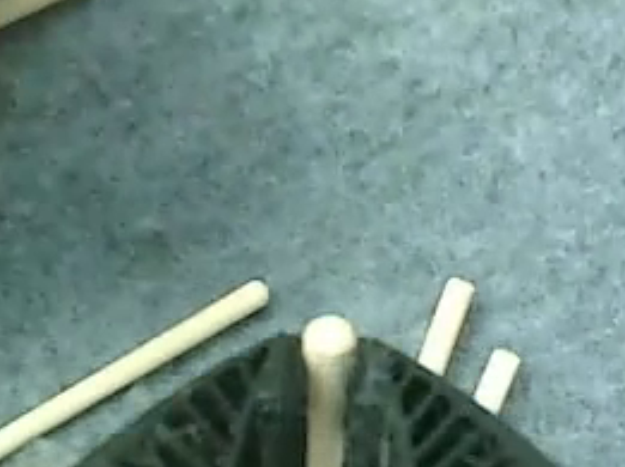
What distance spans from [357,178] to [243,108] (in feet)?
0.092

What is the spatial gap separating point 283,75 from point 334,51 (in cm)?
1.2

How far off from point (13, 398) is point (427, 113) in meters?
0.111

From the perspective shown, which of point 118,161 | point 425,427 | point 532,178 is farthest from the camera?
point 118,161

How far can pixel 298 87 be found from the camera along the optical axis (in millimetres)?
221

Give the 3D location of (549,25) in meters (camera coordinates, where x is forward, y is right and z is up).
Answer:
(0.207, 0.046, 0.041)

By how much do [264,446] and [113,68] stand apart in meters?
0.132

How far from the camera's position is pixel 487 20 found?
0.687 ft

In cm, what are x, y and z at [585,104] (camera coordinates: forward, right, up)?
(20.7, 5.3, 2.5)

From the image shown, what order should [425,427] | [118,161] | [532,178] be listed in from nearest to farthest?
1. [425,427]
2. [532,178]
3. [118,161]

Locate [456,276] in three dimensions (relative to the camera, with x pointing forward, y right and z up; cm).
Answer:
(21.7, 2.9, -0.9)

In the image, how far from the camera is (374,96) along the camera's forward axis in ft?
0.711

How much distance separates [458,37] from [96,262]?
91 millimetres

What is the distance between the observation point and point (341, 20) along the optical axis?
0.217 m

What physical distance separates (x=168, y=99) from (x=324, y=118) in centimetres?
3.4

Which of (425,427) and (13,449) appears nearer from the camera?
(425,427)

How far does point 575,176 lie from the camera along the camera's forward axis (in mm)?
209

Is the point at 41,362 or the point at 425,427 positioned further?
the point at 41,362

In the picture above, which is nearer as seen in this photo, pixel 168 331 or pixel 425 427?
pixel 425 427

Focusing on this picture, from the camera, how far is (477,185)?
8.42 inches

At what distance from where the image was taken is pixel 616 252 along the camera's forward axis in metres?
0.209

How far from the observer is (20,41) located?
235 mm

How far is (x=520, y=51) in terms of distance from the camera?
0.209 m
